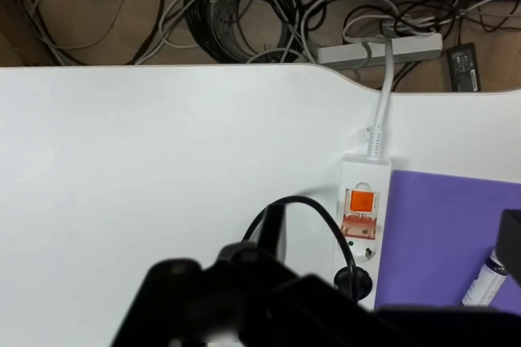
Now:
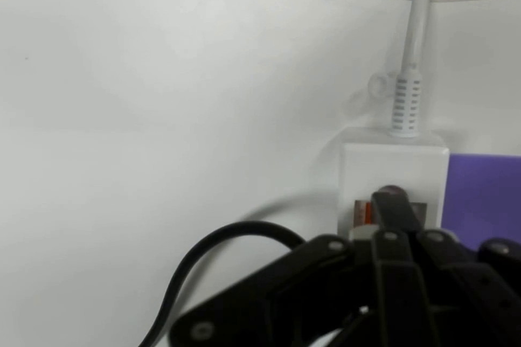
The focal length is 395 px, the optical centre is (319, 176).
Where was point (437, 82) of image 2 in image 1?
[392, 133]
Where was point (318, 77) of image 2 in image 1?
[333, 127]
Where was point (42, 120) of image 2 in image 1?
[189, 139]
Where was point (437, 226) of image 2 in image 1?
[385, 204]
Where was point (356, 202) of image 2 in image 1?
[346, 189]
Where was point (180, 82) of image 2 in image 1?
[263, 125]
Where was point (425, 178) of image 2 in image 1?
[379, 180]
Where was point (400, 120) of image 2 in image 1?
[370, 152]
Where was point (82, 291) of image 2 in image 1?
[195, 233]
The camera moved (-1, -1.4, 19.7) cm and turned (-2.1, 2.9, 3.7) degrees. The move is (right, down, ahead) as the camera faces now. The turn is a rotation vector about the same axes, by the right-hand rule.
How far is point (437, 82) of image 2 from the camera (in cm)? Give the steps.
In image 1: (392, 133)
Lens distortion: small
With the camera's turn undone = (392, 133) rotated by (2.1, -2.9, -3.7) degrees = (368, 115)
Disparity in x = 368 - 437 = -69 px
Pixels from centre = 368 - 319 = 49 px
Depth = (focal length · move right - pixels from centre · move ahead) / disparity = (395 · (-1) - 49 · 19.7) / (-69) = (-395 - 965.3) / (-69) = -1360.3 / (-69) = 19.7 cm
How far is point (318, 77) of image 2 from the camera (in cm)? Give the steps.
In image 1: (333, 127)
Lens distortion: small
With the camera's turn undone = (333, 127) rotated by (2.1, -2.9, -3.7) degrees = (309, 112)
Disparity in y = 112 - 77 = 35 px
Pixels from centre = 112 - 176 = -64 px
Depth = (focal length · move down - pixels from centre · move ahead) / disparity = (395 · (-1.4) - (-64) · 19.7) / 35 = (-553 - (-1260.8)) / 35 = 707.8 / 35 = 20.2 cm
